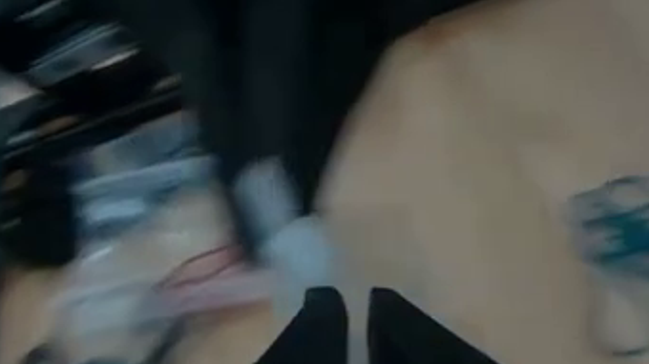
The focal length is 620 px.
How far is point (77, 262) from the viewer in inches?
21.05

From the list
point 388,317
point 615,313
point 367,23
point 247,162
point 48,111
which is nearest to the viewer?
point 388,317

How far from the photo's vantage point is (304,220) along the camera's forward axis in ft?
0.412

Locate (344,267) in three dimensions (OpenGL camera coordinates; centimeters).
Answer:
(1.5, -6.5, -46.6)

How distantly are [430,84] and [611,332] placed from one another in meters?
0.255

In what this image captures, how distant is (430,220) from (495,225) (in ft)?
0.156

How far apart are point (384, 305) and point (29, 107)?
640 mm

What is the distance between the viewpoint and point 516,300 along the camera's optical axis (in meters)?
0.419

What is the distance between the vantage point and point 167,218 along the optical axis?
53.3 centimetres

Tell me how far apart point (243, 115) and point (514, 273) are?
0.344m

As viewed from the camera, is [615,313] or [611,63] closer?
[615,313]

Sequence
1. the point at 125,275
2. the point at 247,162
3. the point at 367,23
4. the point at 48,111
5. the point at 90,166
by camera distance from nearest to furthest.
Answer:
the point at 247,162 < the point at 367,23 < the point at 125,275 < the point at 90,166 < the point at 48,111

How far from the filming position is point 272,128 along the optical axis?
0.126 m

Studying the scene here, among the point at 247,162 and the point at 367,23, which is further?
the point at 367,23

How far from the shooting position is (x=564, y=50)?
0.530 meters

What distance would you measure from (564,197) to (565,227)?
25mm

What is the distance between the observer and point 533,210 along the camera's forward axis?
0.453 m

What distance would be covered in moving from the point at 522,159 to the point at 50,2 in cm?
38.2

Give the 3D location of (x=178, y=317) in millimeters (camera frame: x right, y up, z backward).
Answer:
(-112, -104, -468)

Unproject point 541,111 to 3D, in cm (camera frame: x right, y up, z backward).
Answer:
(17.3, 5.6, -50.1)

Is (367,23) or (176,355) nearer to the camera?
(367,23)

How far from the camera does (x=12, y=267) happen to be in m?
0.553

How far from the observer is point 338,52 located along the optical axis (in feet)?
0.474
